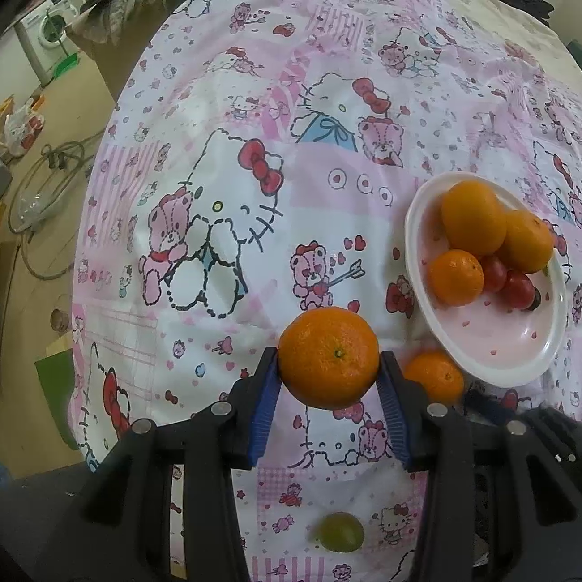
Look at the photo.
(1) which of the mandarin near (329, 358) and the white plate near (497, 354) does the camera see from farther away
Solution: It would be the white plate.
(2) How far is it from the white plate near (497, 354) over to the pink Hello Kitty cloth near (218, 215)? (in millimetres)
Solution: Around 238 millimetres, point to point.
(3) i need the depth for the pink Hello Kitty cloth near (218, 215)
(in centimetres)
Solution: I'd estimate 16.4 centimetres.
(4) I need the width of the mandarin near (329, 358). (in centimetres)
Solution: I'd put it at 4.1 centimetres.
